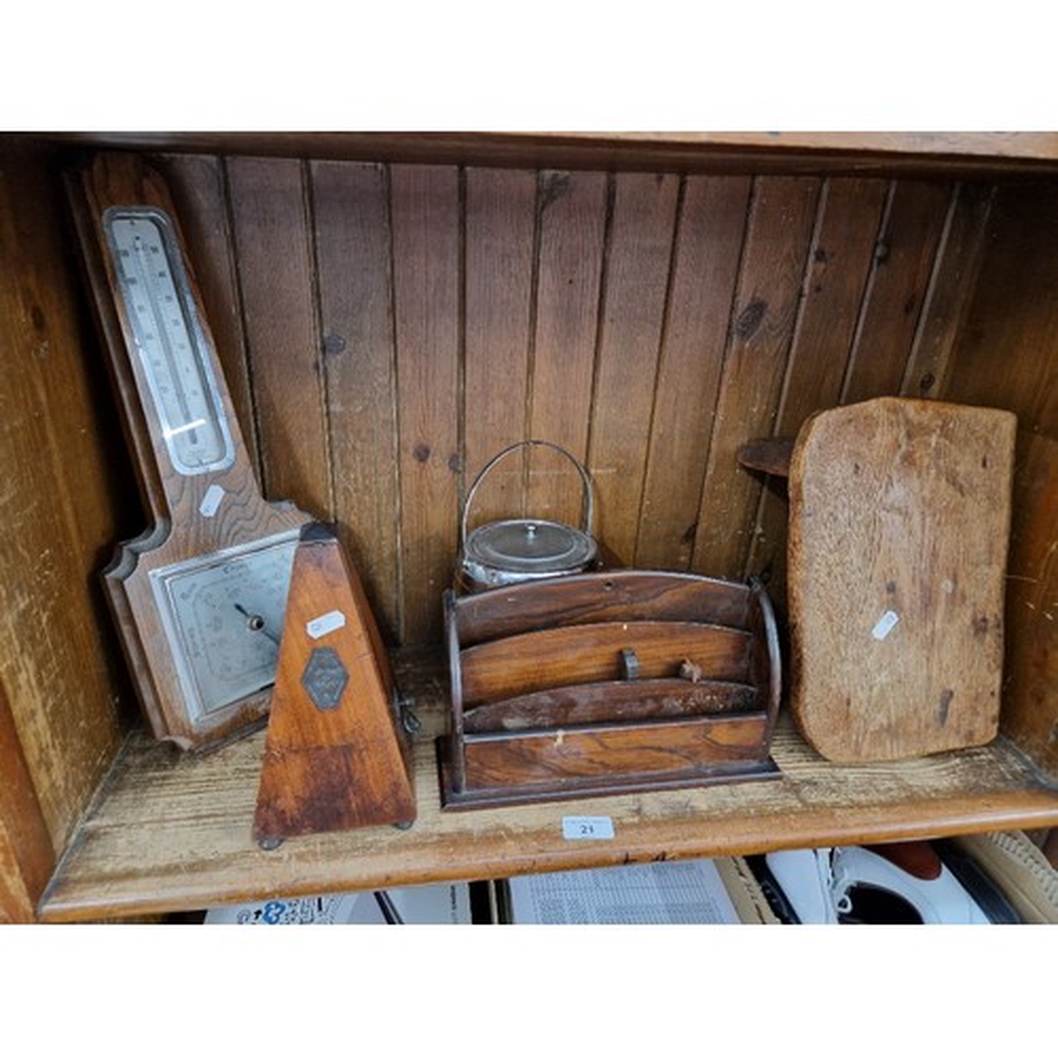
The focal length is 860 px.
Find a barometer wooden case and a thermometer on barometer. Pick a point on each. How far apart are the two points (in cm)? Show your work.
Barometer wooden case: at (183, 477), depth ~ 71.5 cm
Thermometer on barometer: at (170, 339), depth ~ 69.8 cm
Offset across the image ~ 11.1 cm
Depth offset = 71.5 - 69.8 = 1.7 cm
Total distance = sqrt(offset across the image**2 + depth offset**2) = sqrt(11.1**2 + 1.7**2) = 11.2 cm
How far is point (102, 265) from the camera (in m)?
0.668
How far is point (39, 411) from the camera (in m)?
0.638
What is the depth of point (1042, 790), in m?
0.762
